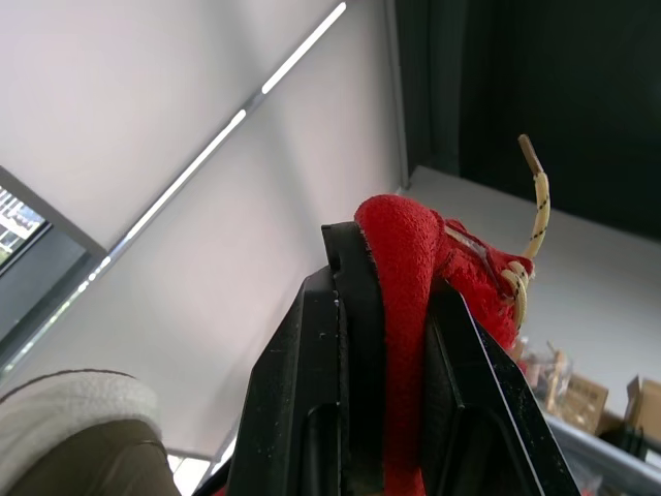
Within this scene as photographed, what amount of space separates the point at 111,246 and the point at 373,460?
117.0 cm

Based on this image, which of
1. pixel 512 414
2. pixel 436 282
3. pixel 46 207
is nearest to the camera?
pixel 512 414

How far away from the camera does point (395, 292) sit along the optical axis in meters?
0.07

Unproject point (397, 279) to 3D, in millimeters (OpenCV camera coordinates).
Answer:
(11, 6, 76)

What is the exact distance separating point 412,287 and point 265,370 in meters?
0.03

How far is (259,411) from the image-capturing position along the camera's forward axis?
0.200ft

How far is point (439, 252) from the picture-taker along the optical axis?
0.09 metres

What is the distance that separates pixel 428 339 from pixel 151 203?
1219mm

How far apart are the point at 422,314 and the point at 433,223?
2.4cm

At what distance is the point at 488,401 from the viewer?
61 millimetres

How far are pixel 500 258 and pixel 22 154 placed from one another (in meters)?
1.02

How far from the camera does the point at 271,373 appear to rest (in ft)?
0.21

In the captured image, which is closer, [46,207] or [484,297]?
[484,297]

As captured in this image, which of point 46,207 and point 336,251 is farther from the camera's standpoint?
point 46,207

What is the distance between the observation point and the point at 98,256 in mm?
1052

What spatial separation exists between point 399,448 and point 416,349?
0.02 m

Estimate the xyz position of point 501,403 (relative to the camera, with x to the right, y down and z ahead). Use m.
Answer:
(0.025, 0.023, 0.061)

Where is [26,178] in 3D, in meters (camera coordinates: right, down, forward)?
(-0.657, -0.150, 0.852)

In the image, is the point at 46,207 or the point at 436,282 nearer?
the point at 436,282

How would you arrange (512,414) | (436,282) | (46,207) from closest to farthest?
(512,414)
(436,282)
(46,207)

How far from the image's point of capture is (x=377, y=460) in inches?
3.00

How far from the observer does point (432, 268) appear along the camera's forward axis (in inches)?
3.29

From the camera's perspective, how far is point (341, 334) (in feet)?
0.23
